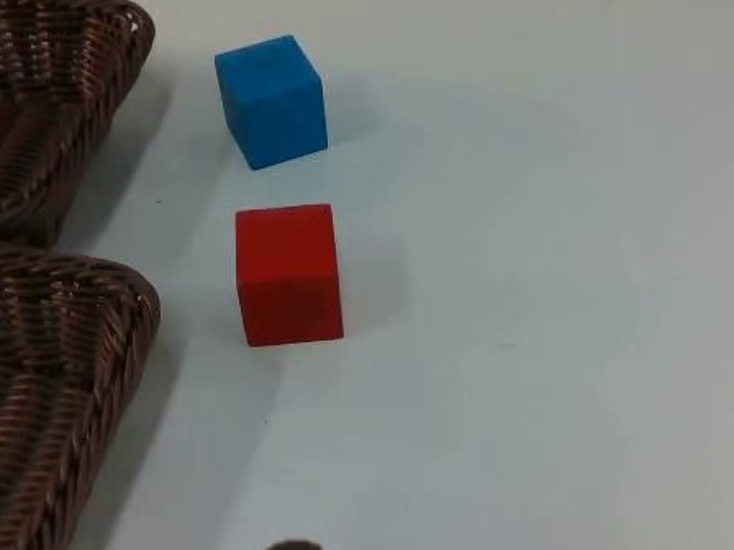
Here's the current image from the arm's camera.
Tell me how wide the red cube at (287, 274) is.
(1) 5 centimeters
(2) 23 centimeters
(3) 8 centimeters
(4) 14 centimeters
1
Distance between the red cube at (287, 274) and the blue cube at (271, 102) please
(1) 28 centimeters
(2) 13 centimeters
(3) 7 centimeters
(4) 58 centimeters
2
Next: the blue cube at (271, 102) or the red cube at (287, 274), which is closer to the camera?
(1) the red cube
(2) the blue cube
1
